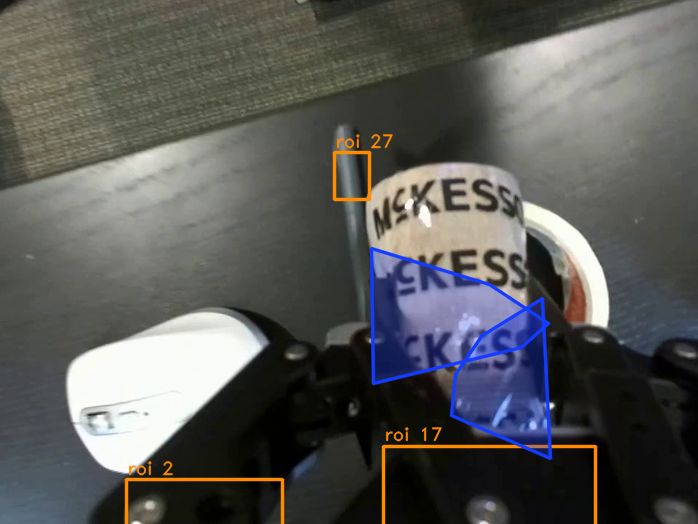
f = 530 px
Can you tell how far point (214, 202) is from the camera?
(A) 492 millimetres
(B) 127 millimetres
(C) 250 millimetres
(C) 250 millimetres
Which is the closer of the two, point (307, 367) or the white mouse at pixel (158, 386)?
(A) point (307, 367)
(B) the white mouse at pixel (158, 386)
(A) point (307, 367)
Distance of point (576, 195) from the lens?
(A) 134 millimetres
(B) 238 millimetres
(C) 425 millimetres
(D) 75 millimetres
(B) 238 millimetres
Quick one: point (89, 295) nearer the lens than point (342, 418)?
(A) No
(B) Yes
(A) No
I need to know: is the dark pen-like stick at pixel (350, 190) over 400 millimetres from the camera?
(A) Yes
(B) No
(B) No
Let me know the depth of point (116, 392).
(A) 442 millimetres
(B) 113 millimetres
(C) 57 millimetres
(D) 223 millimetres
(D) 223 millimetres
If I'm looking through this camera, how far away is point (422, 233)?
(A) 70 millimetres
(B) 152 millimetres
(B) 152 millimetres
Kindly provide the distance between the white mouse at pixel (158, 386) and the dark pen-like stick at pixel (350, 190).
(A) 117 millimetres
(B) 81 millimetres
(A) 117 millimetres
